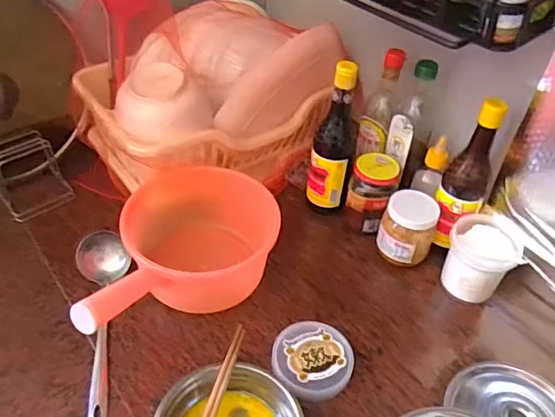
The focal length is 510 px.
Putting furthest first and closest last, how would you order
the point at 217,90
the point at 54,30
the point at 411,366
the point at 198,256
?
the point at 54,30 > the point at 217,90 > the point at 198,256 > the point at 411,366

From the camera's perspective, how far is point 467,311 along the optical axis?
0.765m

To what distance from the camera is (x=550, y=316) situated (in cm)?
76.8

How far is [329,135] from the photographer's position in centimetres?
79.7

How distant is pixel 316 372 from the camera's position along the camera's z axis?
642mm

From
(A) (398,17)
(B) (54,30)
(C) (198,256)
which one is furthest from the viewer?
(B) (54,30)

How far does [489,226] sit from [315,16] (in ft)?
1.708

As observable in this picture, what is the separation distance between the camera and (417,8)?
2.140ft

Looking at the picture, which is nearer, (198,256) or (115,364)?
(115,364)

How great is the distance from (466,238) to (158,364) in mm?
460

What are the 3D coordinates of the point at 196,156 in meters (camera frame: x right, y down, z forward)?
(-0.123, -0.079, 0.778)

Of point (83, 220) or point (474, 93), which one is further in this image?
point (83, 220)

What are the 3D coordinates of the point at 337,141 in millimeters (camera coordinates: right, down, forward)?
(92, -103, 796)

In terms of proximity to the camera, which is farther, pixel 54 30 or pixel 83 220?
pixel 54 30

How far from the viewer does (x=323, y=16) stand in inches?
38.85

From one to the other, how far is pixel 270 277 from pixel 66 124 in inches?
17.53

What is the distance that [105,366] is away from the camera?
646 mm

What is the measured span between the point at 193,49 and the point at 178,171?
21.6 cm

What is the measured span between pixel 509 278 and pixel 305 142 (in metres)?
0.408

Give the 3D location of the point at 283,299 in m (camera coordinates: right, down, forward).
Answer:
(0.009, 0.130, 0.737)

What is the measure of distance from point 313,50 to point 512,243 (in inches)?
15.99

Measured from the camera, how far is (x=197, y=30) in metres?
0.836

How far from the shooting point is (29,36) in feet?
3.362
